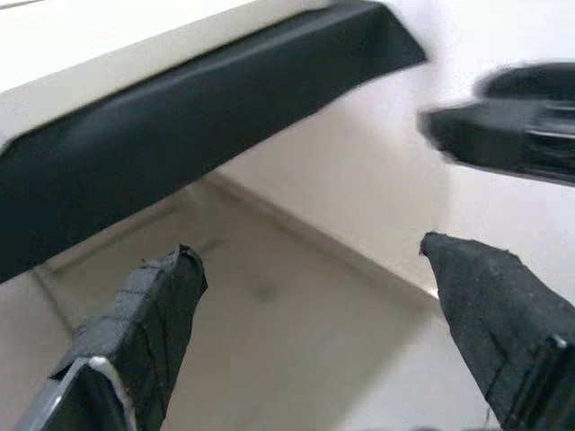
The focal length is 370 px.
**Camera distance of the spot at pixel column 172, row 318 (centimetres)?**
It's roughly 8.4 centimetres from the lens.

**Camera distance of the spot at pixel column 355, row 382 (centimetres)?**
It's roughly 84.3 centimetres from the lens.

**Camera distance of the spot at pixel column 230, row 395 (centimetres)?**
It's roughly 82.8 centimetres from the lens.

